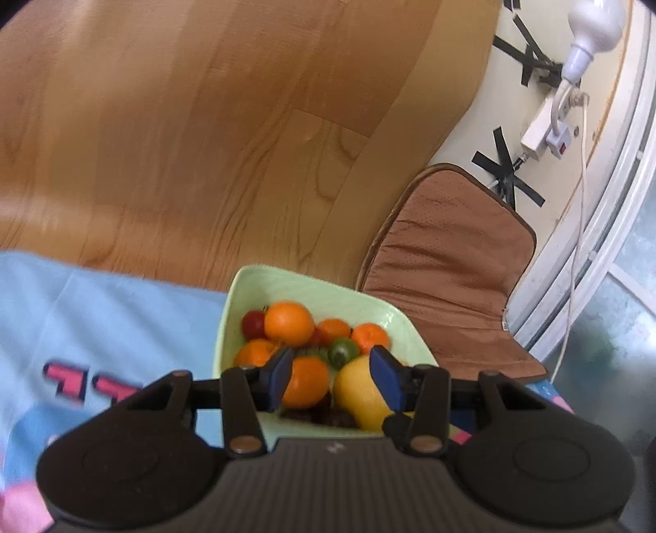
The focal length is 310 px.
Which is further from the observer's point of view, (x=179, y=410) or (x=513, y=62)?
(x=513, y=62)

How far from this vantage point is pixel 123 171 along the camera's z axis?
0.789 ft

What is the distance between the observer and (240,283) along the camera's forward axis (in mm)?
246

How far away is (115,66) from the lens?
0.172 metres

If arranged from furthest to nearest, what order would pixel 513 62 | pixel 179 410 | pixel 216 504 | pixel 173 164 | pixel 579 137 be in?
1. pixel 579 137
2. pixel 513 62
3. pixel 173 164
4. pixel 179 410
5. pixel 216 504

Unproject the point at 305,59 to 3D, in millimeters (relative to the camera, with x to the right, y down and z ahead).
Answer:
(-28, -205, 227)

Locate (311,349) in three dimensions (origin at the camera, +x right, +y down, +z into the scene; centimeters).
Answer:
(-2.0, 5.7, 25.5)

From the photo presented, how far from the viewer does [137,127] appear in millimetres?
219

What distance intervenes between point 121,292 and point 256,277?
13.0 centimetres

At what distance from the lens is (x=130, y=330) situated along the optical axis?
0.203 meters

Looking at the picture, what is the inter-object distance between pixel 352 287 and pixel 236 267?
6.32 inches

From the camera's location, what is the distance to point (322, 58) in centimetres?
23.1

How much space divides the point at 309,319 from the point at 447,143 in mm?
287

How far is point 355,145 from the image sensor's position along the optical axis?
0.308 meters

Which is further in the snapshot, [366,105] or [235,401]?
[366,105]

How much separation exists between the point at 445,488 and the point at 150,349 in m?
0.225

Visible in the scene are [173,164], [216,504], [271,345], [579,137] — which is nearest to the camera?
[216,504]

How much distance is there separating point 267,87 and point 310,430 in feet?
0.912

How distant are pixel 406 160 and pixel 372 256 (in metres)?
0.133

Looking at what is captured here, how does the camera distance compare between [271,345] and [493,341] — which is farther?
[493,341]

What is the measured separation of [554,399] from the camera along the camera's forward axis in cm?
39.2

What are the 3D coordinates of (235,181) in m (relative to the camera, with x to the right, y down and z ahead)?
(-0.104, -0.105, 0.296)

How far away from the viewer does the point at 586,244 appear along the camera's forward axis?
50.2 centimetres
